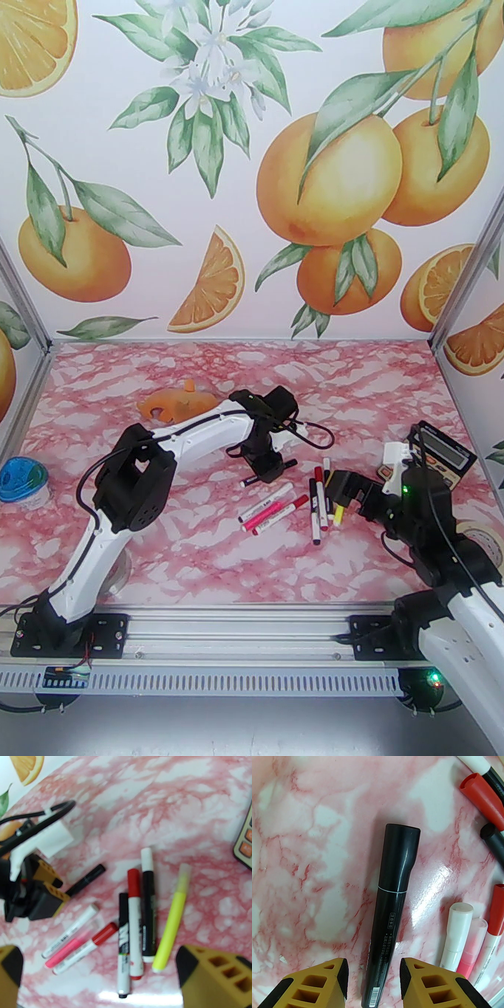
As the crow flies, pixel column 22, row 791 to the pens at column 135, row 914 is 66.7 centimetres.
From the lens, pixel column 202, row 969 is about 7.2 centimetres away.
Of the pens at column 135, row 914 and the black pen at column 87, row 878, the one with the larger depth is the black pen.
The estimated depth of pixel column 35, row 966 from the camera is 29.8 centimetres.
Measured point to point, the black pen at column 87, row 878 and pixel column 35, row 966 are 21.9 centimetres apart.
